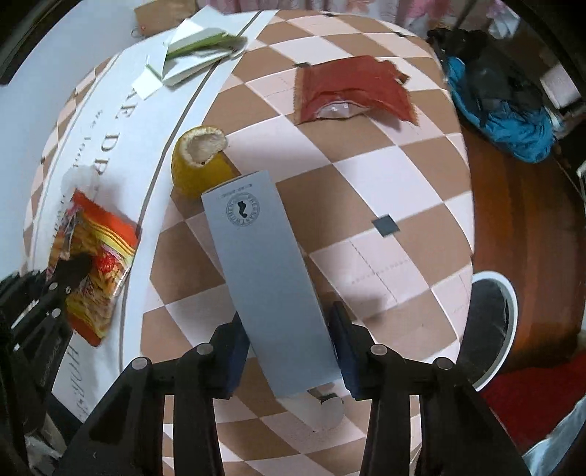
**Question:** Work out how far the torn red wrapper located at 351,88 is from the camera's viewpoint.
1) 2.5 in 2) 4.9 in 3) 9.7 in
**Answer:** 2

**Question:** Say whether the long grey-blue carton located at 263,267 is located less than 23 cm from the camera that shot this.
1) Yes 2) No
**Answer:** 1

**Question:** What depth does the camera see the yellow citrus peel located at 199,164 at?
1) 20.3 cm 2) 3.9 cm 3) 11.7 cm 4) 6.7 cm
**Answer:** 3

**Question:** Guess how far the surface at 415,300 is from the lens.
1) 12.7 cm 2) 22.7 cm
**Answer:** 1

